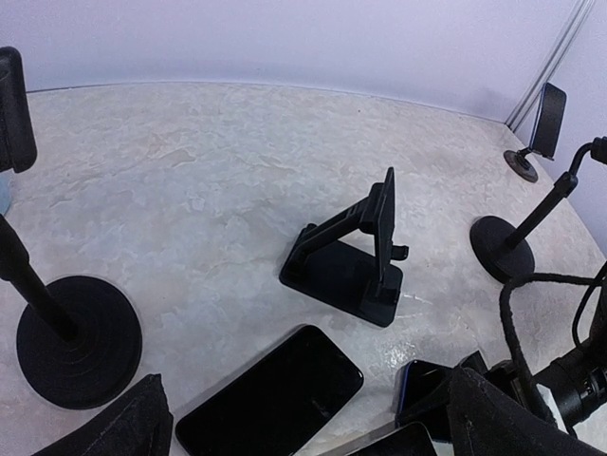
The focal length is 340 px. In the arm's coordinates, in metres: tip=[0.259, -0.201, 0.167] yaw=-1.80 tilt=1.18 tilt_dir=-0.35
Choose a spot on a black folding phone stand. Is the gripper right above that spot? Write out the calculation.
Black folding phone stand: at (351, 253)
Where the gripper would land: (251, 434)
Offset right in the image ≈ 0.090 m
Offset up in the image ≈ 0.178 m
Image right, in the arm's axes = (cos(yaw), sin(yaw)) = (cos(-1.80), sin(-1.80)) = (-0.227, -0.974)
Image up, in the arm's axes = (-sin(yaw), cos(yaw)) = (0.974, -0.227)
Move = offset right · image right + offset up · image up = 0.090 · (-0.227, -0.974) + 0.178 · (0.974, -0.227) = (0.153, -0.128) m
New position = tip + move = (0.259, -0.201) + (0.153, -0.128) = (0.412, -0.329) m
Length of the move = √(0.153² + (-0.128)²) = 0.199 m
Lined up (within 0.02 m)? 0.199 ≥ 0.02, so no
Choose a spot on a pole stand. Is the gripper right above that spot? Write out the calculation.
Pole stand: at (503, 237)
Where the gripper would land: (251, 434)
Offset right in the image ≈ 0.320 m
Offset up in the image ≈ 0.229 m
Image right, in the arm's axes = (cos(yaw), sin(yaw)) = (cos(-1.80), sin(-1.80)) = (-0.227, -0.974)
Image up, in the arm's axes = (-sin(yaw), cos(yaw)) = (0.974, -0.227)
Move = offset right · image right + offset up · image up = 0.320 · (-0.227, -0.974) + 0.229 · (0.974, -0.227) = (0.150, -0.364) m
New position = tip + move = (0.259, -0.201) + (0.150, -0.364) = (0.409, -0.565) m
Length of the move = √(0.150² + (-0.364)²) = 0.394 m
Lined up (within 0.02 m)? 0.394 ≥ 0.02, so no
